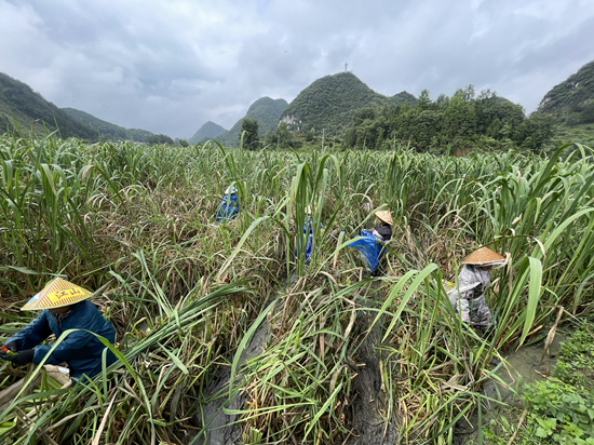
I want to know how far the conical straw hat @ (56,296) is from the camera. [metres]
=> The camera is 1.520 metres from the conical straw hat @ (56,296).
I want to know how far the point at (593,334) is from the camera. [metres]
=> The camera is 1.565 metres from the point at (593,334).
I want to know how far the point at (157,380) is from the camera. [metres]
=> The camera is 1.575 metres from the point at (157,380).
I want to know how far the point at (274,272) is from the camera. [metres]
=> The camera is 2.200 metres from the point at (274,272).
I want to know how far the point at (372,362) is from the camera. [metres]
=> The camera is 1.797 metres from the point at (372,362).
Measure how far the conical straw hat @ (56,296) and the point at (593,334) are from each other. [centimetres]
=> Somewhere around 305.5 centimetres.
